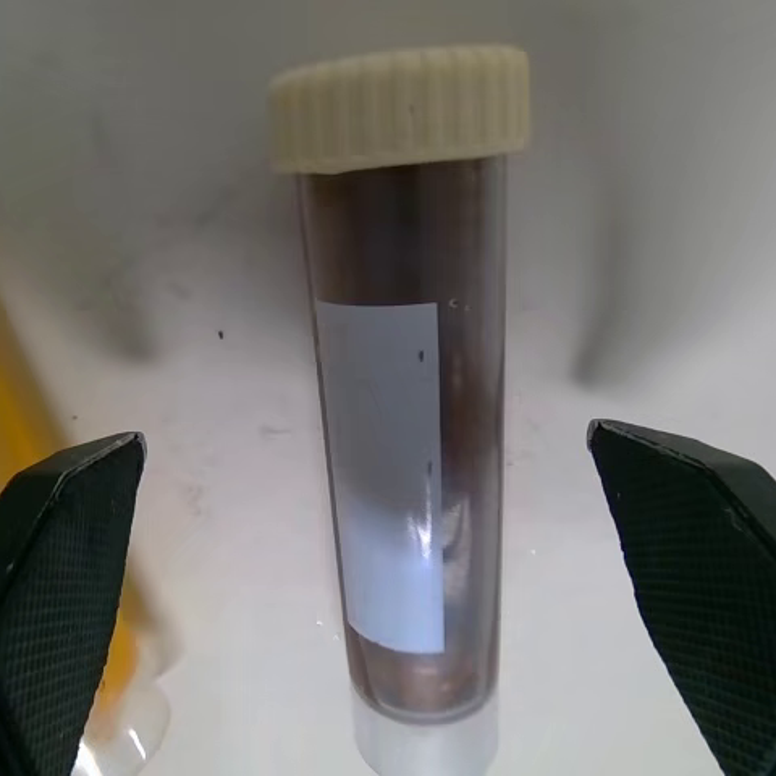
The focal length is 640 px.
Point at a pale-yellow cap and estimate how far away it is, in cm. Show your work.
Pixel: (419, 105)
Endpoints: (394, 53), (406, 164)
Apparent size = sqrt((406 - 394)**2 + (164 - 53)**2) = 112 px
Physical size ~ 1.2 cm
Depth = focal length * physical size / apparent size = 640 * 1.2 / 112 = 6.9 cm
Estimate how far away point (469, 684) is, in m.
0.110
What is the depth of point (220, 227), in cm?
10.6
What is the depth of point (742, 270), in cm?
10.1
